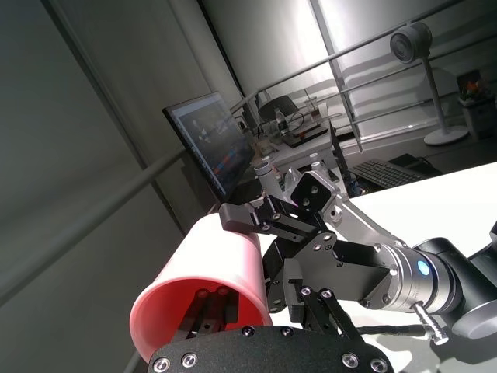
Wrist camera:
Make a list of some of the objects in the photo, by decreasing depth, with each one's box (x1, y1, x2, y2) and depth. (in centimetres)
1. black office chair: [259, 96, 298, 121]; 302.0 cm
2. clear plastic bottle: [275, 108, 289, 134]; 206.1 cm
3. black keyboard: [349, 159, 427, 188]; 119.0 cm
4. black computer monitor: [162, 92, 254, 202]; 117.6 cm
5. clear plastic bottle: [311, 161, 329, 179]; 108.4 cm

